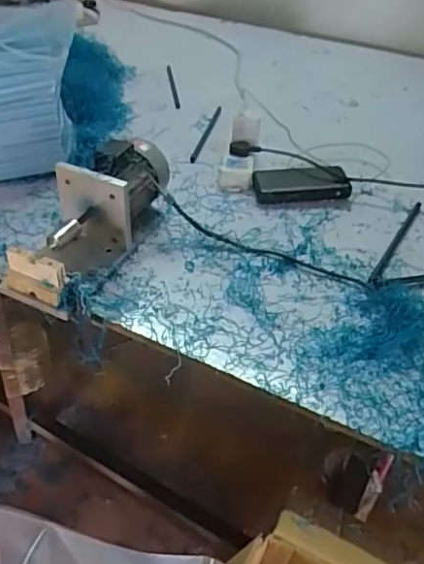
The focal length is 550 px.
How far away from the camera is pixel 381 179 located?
941 millimetres

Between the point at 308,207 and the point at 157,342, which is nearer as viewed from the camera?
the point at 157,342

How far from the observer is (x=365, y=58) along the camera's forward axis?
1.313m

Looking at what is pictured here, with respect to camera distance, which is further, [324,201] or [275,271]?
[324,201]

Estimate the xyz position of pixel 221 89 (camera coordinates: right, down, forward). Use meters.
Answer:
(0.025, -0.483, 1.365)

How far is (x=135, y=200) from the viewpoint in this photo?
0.797 m

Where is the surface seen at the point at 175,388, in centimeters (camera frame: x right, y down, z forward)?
(-10.5, 30.0, 157.7)

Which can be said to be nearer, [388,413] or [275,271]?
[388,413]

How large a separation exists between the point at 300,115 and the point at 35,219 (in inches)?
23.65

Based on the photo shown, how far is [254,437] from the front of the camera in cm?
158.9

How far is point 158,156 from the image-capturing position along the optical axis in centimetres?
82.7

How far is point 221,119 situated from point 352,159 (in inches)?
11.01

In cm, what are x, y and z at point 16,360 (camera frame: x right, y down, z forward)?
(-43.6, 17.5, 122.9)

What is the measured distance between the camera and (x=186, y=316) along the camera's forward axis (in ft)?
2.339

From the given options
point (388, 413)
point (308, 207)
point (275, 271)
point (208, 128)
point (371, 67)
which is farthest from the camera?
point (371, 67)

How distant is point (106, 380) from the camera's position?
1.584 metres

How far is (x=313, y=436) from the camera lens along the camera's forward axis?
156.8 centimetres

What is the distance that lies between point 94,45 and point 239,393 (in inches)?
38.63

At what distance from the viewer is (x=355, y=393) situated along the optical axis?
636mm

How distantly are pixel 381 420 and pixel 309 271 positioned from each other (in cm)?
24.3

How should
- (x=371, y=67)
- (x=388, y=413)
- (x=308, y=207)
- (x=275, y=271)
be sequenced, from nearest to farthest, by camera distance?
(x=388, y=413) → (x=275, y=271) → (x=308, y=207) → (x=371, y=67)

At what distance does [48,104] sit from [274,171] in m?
0.388

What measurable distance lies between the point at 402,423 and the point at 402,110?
0.767 meters
